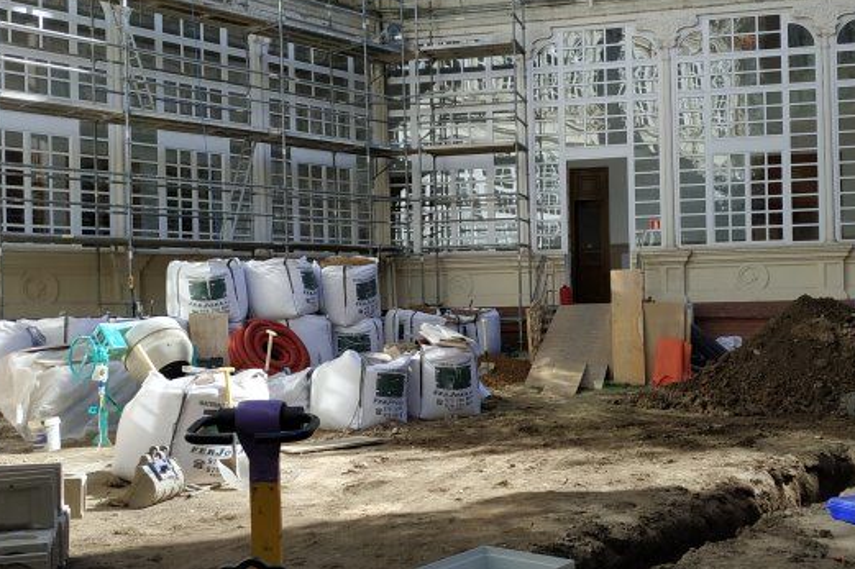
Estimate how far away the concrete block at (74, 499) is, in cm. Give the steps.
Endpoints: (75, 474), (75, 518)
Actual span ~ 29.8 cm
Apparent span = 518 - 474 = 44 px
Focal length ~ 1090 px
Depth = focal length * actual span / apparent span = 1090 * 29.8 / 44 = 738.2 cm
